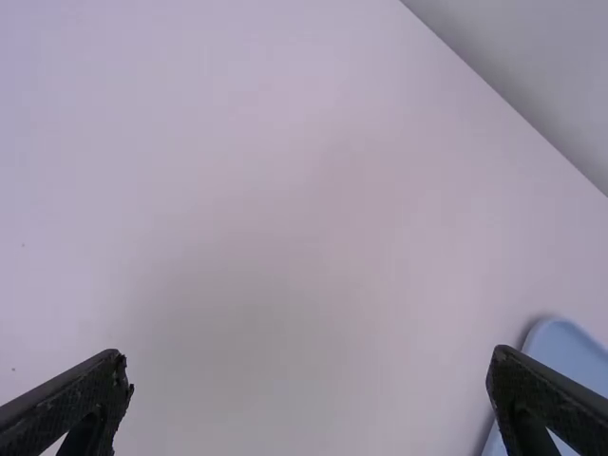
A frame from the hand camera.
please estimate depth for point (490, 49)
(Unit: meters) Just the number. 0.32
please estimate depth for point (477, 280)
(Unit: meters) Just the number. 0.29
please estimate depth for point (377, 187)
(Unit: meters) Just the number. 0.27
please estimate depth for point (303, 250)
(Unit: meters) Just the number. 0.25
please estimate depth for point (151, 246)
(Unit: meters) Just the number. 0.22
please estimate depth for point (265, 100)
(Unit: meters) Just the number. 0.25
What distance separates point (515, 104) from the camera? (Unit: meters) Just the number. 0.35
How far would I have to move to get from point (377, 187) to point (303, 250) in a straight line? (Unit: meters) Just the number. 0.07
